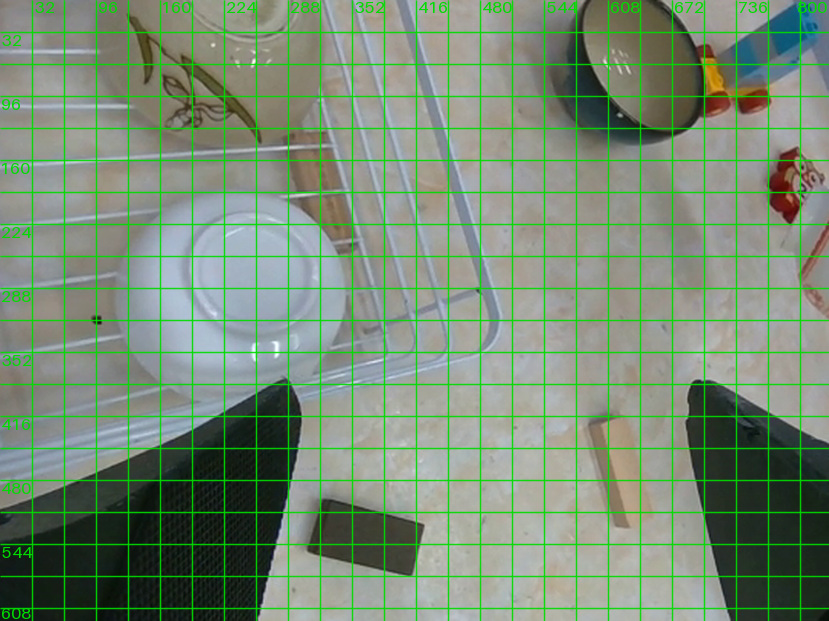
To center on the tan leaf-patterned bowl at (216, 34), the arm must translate left.
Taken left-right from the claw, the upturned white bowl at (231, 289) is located 119 millimeters to the left.
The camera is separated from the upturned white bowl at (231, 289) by 300 millimeters.
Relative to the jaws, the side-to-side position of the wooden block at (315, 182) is 108 millimeters to the left.
